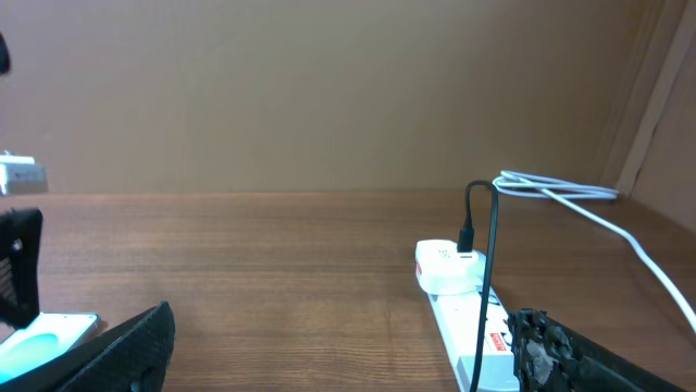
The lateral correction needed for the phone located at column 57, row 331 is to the left.
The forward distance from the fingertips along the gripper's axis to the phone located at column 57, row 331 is 172 millimeters.
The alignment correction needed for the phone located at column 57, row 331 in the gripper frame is 271 millimeters left and 182 millimeters down.
